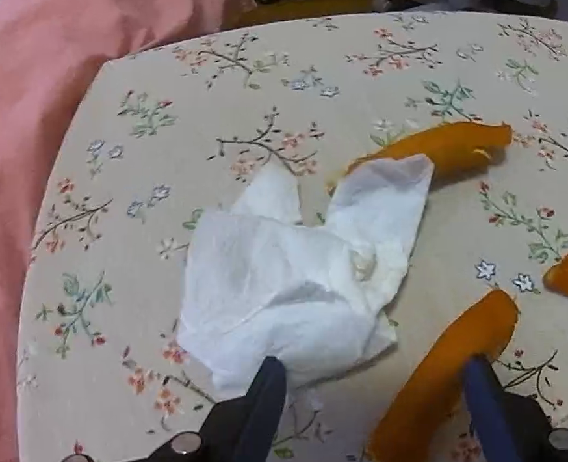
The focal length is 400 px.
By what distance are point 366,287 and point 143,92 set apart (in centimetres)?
18.9

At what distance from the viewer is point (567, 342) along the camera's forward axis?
0.411 ft

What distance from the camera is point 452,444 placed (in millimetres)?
116

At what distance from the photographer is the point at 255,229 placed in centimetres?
14.6

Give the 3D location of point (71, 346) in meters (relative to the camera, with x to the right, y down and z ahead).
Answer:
(-0.097, 0.047, 0.154)

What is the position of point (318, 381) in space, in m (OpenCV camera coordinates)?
(0.011, 0.054, 0.136)

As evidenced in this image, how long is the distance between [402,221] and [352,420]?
3.09 inches

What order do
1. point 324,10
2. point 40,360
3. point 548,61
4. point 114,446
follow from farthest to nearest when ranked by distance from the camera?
1. point 324,10
2. point 548,61
3. point 40,360
4. point 114,446

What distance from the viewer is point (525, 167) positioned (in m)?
0.172

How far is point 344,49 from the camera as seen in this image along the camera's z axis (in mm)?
233

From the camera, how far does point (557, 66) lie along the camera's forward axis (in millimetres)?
212

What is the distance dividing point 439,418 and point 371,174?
0.310 feet

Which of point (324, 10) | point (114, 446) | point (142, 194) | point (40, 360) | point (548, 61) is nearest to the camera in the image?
point (114, 446)

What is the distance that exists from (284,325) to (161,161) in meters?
0.119

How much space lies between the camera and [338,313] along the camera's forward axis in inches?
4.99

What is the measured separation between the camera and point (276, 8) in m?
1.119

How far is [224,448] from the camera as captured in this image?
0.075 meters

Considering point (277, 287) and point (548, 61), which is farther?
point (548, 61)

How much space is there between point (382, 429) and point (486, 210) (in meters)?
0.108

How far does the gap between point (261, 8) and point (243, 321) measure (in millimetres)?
1235

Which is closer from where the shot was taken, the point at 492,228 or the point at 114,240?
the point at 492,228

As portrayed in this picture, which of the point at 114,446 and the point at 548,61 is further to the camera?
the point at 548,61

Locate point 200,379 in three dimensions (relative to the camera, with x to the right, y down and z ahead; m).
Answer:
(-0.033, 0.054, 0.142)
